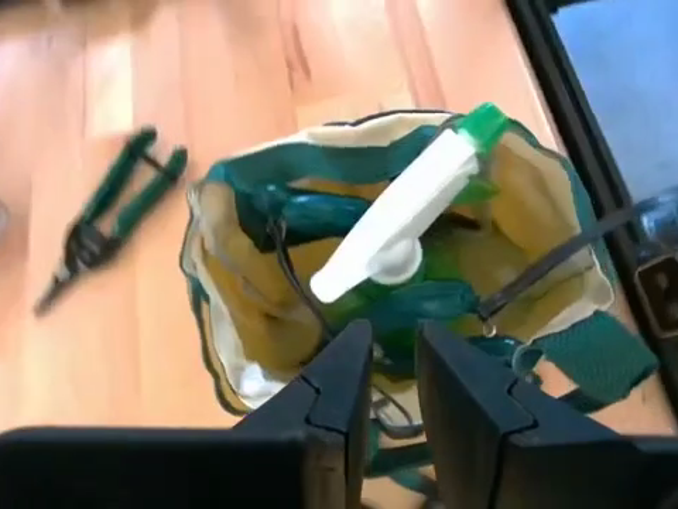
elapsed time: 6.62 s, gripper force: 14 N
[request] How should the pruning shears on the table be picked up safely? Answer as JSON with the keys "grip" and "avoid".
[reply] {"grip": "green handles", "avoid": "metal blades"}
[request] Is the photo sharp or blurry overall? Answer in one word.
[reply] Blurry
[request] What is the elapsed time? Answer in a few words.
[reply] 6.62 s
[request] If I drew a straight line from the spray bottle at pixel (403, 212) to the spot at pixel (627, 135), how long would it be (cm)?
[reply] 125.2 centimetres
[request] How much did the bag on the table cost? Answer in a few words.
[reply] Can't tell from the photo.
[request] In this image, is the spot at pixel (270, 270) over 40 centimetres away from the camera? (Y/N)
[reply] N
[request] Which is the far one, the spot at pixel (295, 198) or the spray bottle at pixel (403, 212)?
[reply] The spot at pixel (295, 198)
